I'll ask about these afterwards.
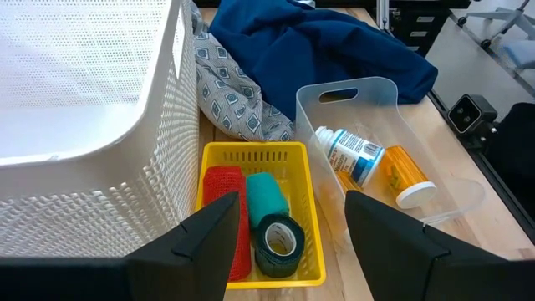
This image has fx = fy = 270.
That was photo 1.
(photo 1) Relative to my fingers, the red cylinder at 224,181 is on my left.
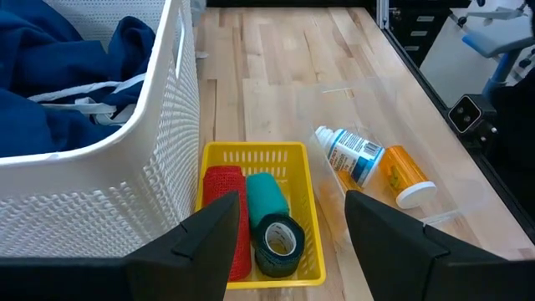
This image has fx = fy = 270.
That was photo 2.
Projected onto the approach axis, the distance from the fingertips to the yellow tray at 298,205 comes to 17 centimetres.
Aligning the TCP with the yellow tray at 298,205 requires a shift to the right.
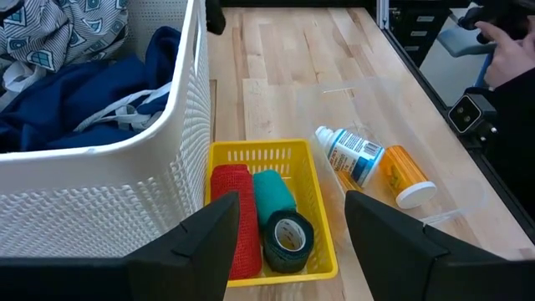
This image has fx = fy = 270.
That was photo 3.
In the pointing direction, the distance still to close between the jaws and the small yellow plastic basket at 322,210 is 14 centimetres.
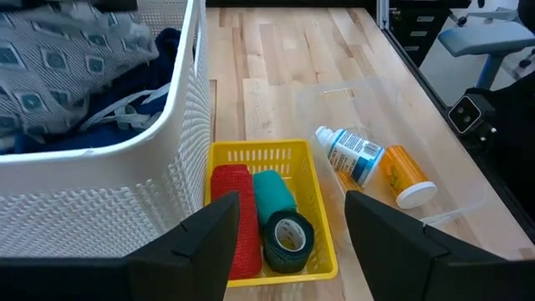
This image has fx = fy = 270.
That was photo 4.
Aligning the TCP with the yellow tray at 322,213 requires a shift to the right.
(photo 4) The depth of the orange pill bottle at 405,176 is 33 centimetres.
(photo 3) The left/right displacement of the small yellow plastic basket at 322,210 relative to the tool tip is 4 centimetres right.
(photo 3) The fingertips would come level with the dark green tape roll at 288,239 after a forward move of 12 centimetres.
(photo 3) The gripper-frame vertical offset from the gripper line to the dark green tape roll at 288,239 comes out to 11 centimetres down.
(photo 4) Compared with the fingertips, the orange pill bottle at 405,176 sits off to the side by 16 centimetres right.
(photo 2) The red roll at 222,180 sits 27 centimetres from the camera.
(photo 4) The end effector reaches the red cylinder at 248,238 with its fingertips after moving 3 centimetres left, 11 centimetres down and 12 centimetres forward.
